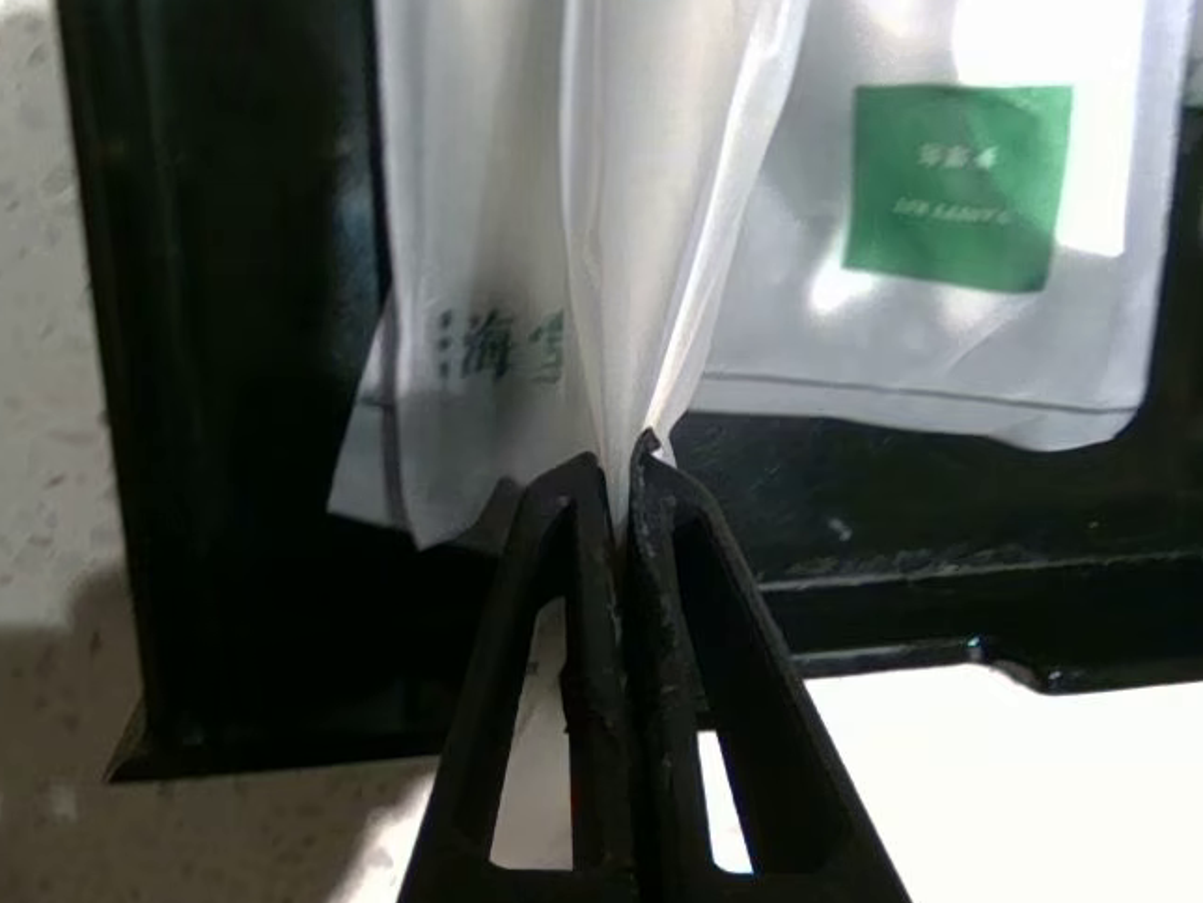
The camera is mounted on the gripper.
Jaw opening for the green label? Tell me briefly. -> My estimate is 2.9 centimeters.
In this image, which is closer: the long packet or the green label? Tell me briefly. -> the long packet
